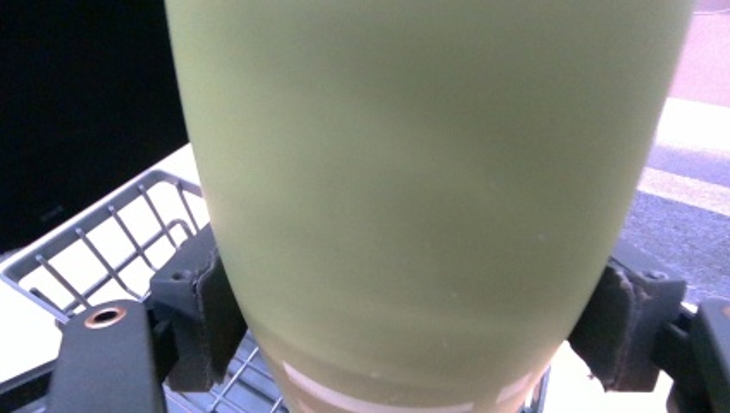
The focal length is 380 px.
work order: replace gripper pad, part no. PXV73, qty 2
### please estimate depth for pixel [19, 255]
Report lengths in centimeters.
18.4 cm

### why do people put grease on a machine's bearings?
grease cuts down friction and wear so the parts turn smoothly.

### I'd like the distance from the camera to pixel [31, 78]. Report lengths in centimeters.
73.7 cm

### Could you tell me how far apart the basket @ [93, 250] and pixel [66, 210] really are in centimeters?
85.5 cm

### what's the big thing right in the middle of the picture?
it's a smooth, pale green rounded object that narrows toward the bottom, a bit like a cup or bottle.

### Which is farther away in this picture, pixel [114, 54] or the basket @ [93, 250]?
pixel [114, 54]

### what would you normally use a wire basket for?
it's normally used for holding, storing or carrying things.

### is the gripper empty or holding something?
holding something

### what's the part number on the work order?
the part number is PXV73.

